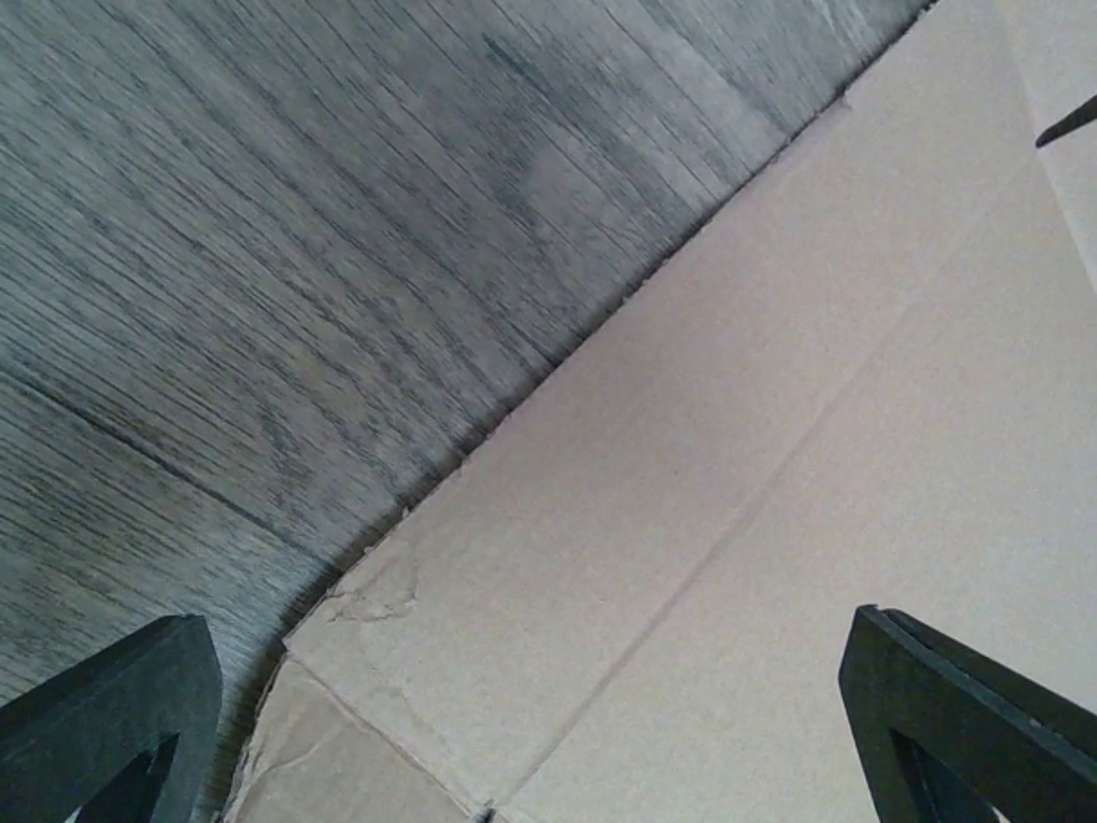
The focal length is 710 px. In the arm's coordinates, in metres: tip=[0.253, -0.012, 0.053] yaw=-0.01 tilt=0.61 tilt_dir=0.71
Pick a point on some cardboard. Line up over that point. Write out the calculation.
Cardboard: pixel (834, 416)
Going straight down, the gripper lands at: (422, 570)
Offset right in the image ≈ 0.116 m
Offset up in the image ≈ 0.024 m
Image right, in the arm's axes = (cos(yaw), sin(yaw)) = (cos(-0.01), sin(-0.01)) = (1.000, -0.010)
Image up, in the arm's axes = (-sin(yaw), cos(yaw)) = (0.010, 1.000)
Move = offset right * image right + offset up * image up = 0.116 * (1.000, -0.010) + 0.024 * (0.010, 1.000) = (0.116, 0.023) m
Goal = tip + move = (0.253, -0.012) + (0.116, 0.023) = (0.369, 0.011) m
Length of the move = sqrt(0.116^2 + 0.023^2) = 0.118 m
Lined up to begin with (within 0.02 m)? 0.118 >= 0.02, so no
